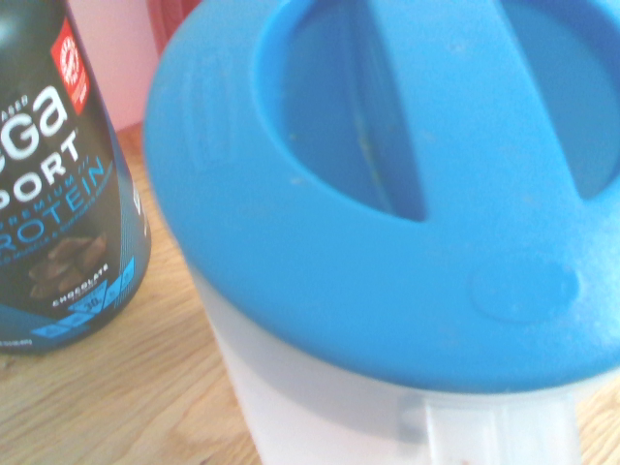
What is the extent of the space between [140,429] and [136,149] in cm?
20.5

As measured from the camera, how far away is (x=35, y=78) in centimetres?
21.9

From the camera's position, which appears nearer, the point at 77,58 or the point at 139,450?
the point at 77,58

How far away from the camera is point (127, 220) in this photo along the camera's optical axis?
31.8cm

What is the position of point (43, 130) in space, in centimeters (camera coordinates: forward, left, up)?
(23.2, 10.5, 3.8)

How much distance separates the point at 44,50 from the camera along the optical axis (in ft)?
0.720

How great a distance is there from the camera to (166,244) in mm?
389

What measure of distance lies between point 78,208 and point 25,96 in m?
0.067

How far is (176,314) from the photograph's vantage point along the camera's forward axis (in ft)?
1.180

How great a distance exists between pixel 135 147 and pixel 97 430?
0.670ft

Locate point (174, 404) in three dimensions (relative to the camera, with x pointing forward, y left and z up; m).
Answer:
(0.328, 0.076, -0.099)

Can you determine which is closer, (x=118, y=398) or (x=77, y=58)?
(x=77, y=58)

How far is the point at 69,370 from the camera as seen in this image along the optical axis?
1.109 feet

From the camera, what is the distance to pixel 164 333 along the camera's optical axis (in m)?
0.352

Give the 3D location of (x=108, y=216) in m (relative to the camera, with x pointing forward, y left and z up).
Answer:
(0.296, 0.102, 0.005)

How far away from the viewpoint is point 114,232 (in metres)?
0.307

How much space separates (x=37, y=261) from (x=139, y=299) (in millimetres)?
99

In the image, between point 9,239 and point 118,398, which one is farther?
point 118,398

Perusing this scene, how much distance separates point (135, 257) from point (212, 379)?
0.083 meters

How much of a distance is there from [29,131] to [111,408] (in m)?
0.169

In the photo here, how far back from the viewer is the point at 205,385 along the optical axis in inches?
13.19
